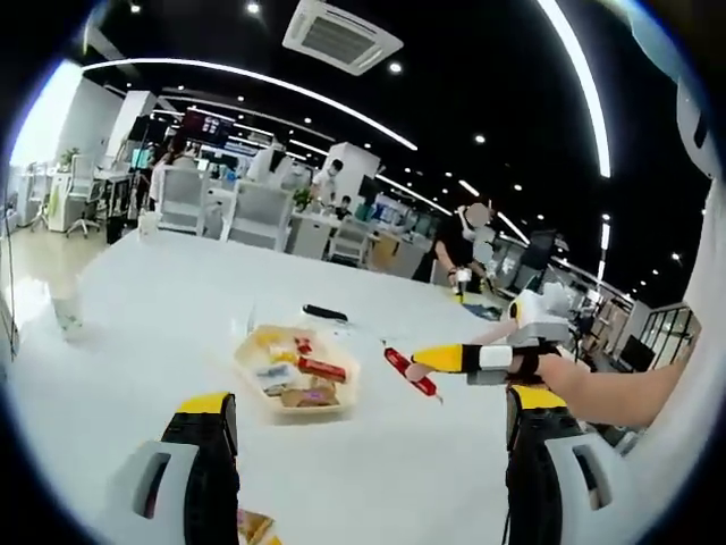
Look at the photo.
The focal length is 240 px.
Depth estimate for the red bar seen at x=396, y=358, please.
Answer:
23.9cm
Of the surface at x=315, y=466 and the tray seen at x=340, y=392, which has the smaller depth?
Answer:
The surface at x=315, y=466
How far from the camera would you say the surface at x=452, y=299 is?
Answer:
133.0cm
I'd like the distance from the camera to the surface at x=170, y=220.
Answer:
139.0cm
